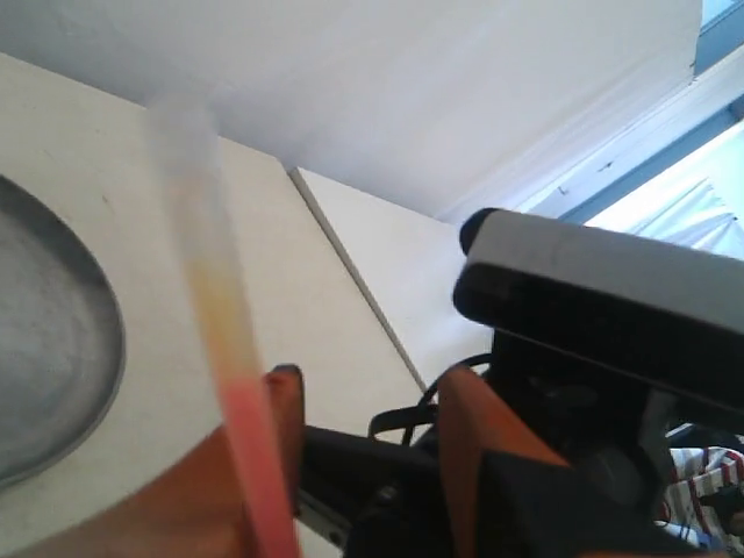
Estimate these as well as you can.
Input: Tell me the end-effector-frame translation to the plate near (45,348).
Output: 22.3 cm left; 12.7 cm down; 24.5 cm forward
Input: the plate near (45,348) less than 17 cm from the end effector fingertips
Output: no
